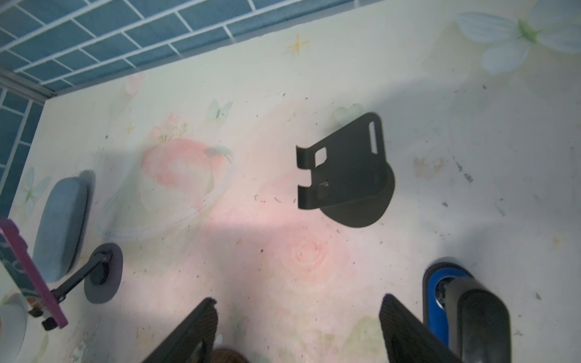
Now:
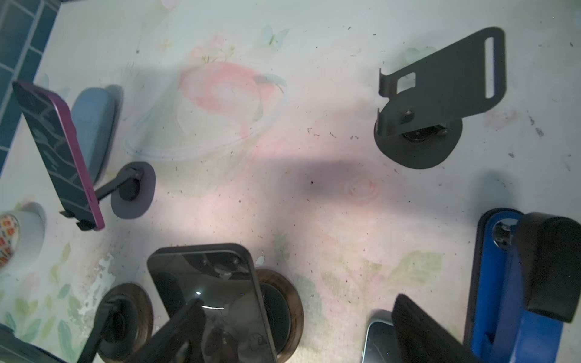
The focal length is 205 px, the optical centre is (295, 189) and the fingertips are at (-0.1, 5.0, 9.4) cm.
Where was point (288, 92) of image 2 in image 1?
[235, 161]
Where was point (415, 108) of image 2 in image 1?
[328, 183]
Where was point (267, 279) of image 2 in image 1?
[224, 361]
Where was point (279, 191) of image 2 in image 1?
[233, 262]
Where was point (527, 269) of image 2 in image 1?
[455, 340]
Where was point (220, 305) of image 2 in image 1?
out of view
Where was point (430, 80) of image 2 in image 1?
[336, 157]
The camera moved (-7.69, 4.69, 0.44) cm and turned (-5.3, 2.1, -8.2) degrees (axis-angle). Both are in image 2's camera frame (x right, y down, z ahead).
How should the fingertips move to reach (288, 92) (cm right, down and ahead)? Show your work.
Match in image 1: (235, 161)
Lens distortion: small
Without the rotation = (235, 161) rotated by (5.3, -2.1, 8.2) degrees = (232, 132)
Disparity in x = 232 − 288 = -56 px
Pixels from centre = 232 − 295 = -63 px
Depth = (focal length × move right − pixels from centre × move ahead) / disparity = (205 × (-7.69) − (-63) × 0.44) / (-56) = (-1576.45 − (-27.72)) / (-56) = -1548.73 / (-56) = 27.7 cm
Right of the camera ≈ -0.9 cm
Down from the camera ≈ -12.3 cm
Offset = (right, down, depth) − fingertips = (-0.9, -12.3, 27.7) − (-0.1, 5.0, 9.4) = (-0.8, -17.3, 18.3) cm
If I closed now, would that point be between the fingertips? no
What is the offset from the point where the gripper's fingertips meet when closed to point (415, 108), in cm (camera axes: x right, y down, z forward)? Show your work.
Match in image 1: (328, 183)
Lens distortion: small
Without the rotation = (328, 183) rotated by (5.3, -2.1, 8.2) degrees = (322, 168)
Disparity in x = 322 − 415 = -93 px
Pixels from centre = 322 − 295 = 27 px
Depth = (focal length × move right − pixels from centre × move ahead) / disparity = (205 × (-7.69) − 27 × 0.44) / (-93) = (-1576.45 − 11.88) / (-93) = -1588.33 / (-93) = 17.1 cm
Right of the camera ≈ 10.0 cm
Down from the camera ≈ -6.3 cm
Offset = (right, down, depth) − fingertips = (10.0, -6.3, 17.1) − (-0.1, 5.0, 9.4) = (10.1, -11.3, 7.7) cm
If I closed now, would that point be between the fingertips? no
